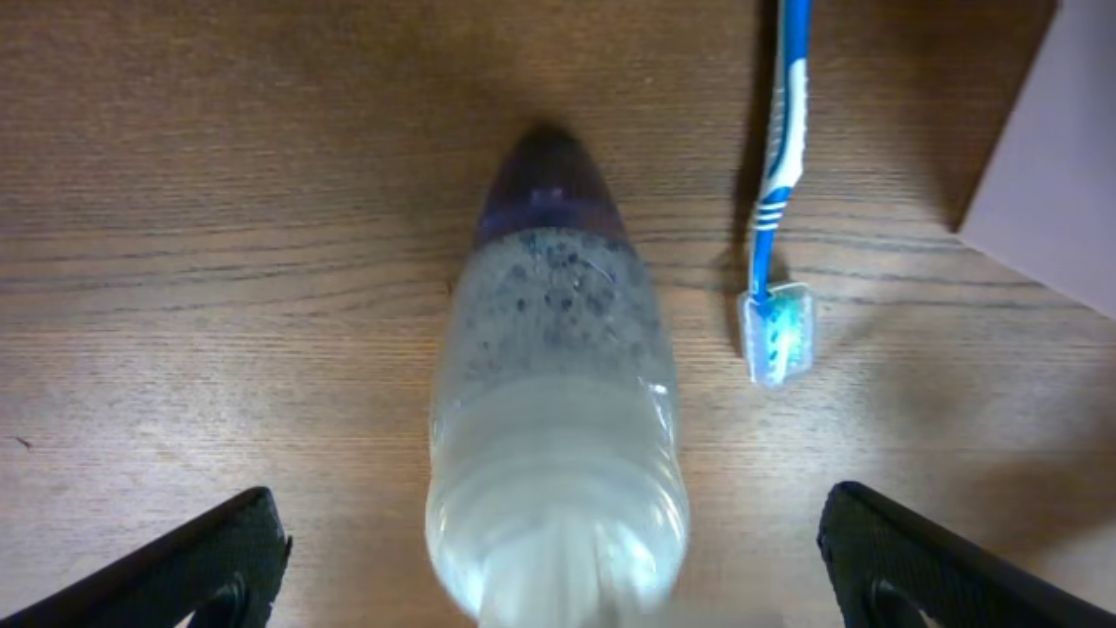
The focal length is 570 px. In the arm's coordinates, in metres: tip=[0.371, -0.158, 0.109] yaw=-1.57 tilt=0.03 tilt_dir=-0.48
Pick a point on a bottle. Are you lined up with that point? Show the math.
Bottle: at (550, 384)
Spot straight below the gripper: (553, 274)
Error right in the picture ≈ -0.001 m
Error up in the picture ≈ 0.024 m, ignoring height (the point only appears below the landing spot because of the viewpoint)
Picture right, in the arm's axes = (cos(yaw), sin(yaw)) = (cos(-1.57), sin(-1.57)) = (0.001, -1.000)
Picture up, in the arm's axes = (-sin(yaw), cos(yaw)) = (1.000, 0.001)
Move = error right × picture right + error up × picture up = -0.001 × (0.001, -1.000) + 0.024 × (1.000, 0.001) = (0.024, 0.001) m
New position = tip + move = (0.371, -0.158) + (0.024, 0.001) = (0.395, -0.157) m
Distance to move = √(0.024² + 0.001²) = 0.024 m
Lined up (within 0.02 m)? 0.024 ≥ 0.02, so no
